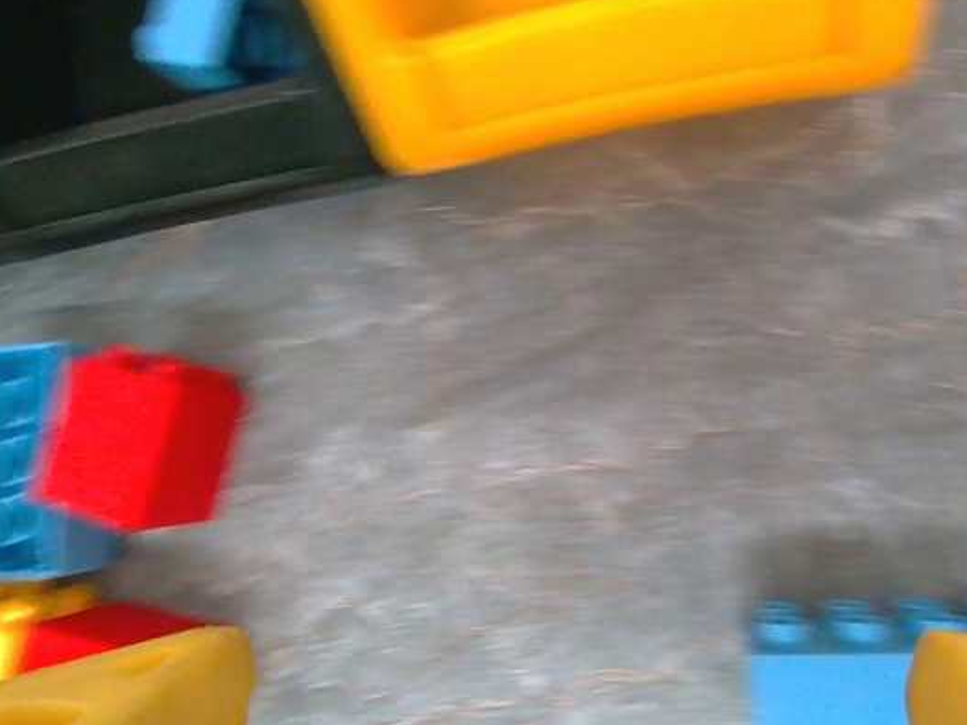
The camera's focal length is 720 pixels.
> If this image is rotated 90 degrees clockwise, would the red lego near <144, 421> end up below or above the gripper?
above
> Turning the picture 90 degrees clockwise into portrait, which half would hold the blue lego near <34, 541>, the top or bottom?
top
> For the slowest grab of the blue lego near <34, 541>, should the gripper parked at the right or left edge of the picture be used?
right
